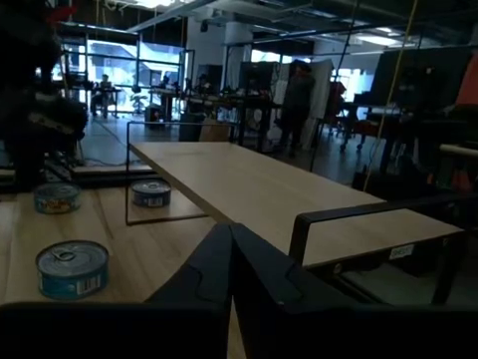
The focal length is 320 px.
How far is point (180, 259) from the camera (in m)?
0.47
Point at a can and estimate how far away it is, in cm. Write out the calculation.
Location: (73, 260)
Opposite edges: (38, 270), (107, 270)
Apparent size = 107 - 38 = 69 px
True size ~ 7.6 cm
Depth = focal length * true size / apparent size = 320 * 7.6 / 69 = 35.2 cm
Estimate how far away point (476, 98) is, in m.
2.60
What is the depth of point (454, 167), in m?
2.17
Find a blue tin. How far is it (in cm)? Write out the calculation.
Location: (152, 190)
Opposite edges: (133, 193), (170, 193)
Apparent size = 170 - 133 = 37 px
True size ~ 7.6 cm
Depth = focal length * true size / apparent size = 320 * 7.6 / 37 = 65.7 cm
